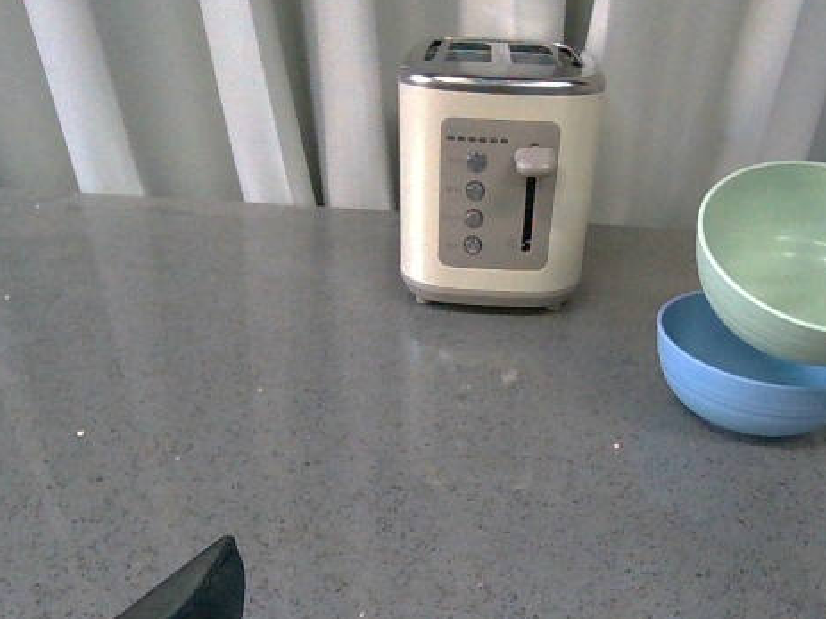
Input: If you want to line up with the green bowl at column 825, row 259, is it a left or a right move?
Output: right
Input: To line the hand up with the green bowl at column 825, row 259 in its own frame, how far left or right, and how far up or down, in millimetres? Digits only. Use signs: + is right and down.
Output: 221, 71
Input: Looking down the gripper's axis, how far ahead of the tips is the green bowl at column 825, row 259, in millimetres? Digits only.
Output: 363
